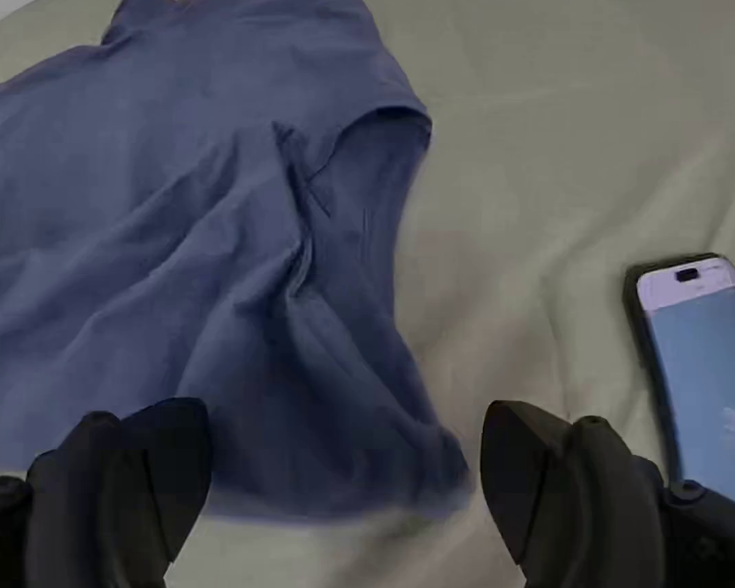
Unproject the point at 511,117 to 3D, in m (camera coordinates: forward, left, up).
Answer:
(0.184, -0.079, 0.092)

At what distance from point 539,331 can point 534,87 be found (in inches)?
5.78

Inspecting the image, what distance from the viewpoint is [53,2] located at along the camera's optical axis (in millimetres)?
438

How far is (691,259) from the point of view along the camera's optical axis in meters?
0.142

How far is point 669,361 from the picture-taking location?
12.4 centimetres

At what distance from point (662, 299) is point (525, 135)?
10.6 cm

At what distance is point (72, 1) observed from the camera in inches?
15.76

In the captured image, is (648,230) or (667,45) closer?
(648,230)

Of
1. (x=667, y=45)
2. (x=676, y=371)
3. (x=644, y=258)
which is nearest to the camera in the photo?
(x=676, y=371)

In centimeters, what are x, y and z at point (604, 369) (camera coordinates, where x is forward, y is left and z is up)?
(13.4, -9.2, -3.2)

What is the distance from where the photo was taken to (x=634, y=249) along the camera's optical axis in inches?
5.89

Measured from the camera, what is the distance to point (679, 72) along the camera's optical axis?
0.188 meters

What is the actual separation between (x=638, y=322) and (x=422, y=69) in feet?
0.590

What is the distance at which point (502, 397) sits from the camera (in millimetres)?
135

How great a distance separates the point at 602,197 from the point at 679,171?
60 mm

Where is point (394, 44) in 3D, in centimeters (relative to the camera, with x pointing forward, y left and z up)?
(22.4, -2.0, 16.6)

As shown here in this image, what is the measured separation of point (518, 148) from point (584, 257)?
0.065 m

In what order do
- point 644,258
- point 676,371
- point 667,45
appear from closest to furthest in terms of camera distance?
point 676,371 → point 644,258 → point 667,45

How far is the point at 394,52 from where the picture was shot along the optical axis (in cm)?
22.1

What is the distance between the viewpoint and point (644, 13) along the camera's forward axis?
22.4 centimetres

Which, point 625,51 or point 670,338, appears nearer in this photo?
point 670,338

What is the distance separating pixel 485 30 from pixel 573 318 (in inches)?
8.15
